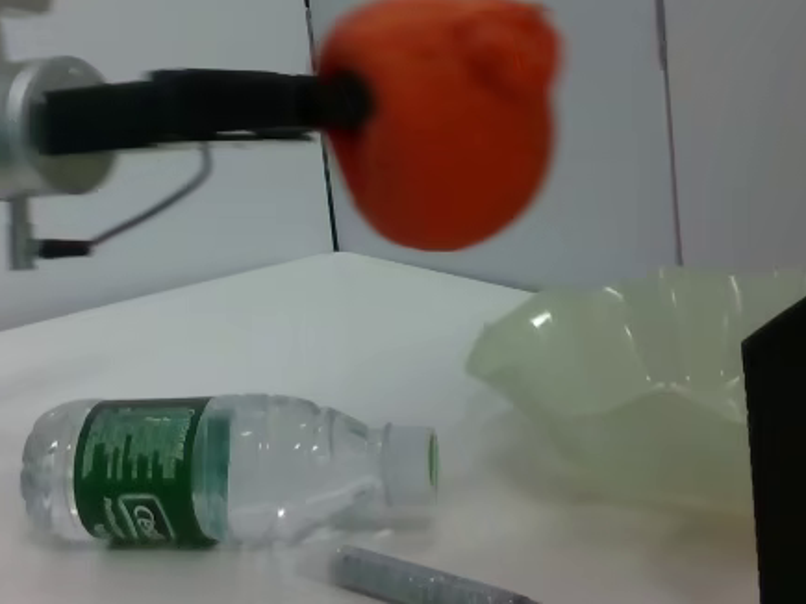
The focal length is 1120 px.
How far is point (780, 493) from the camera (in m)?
0.334
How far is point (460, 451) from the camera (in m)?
0.553
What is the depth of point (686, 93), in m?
0.689
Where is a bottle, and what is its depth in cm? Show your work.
Location: (254, 469)
Endpoints: (20, 477), (435, 463)
Size in the image = √((435 − 20)² + (477 − 463)²) = 415 px
Physical size ≈ 18.0 cm
Distance from the camera = focal length × physical size / size in the image = 1120 × 18.0 / 415 = 48.6 cm
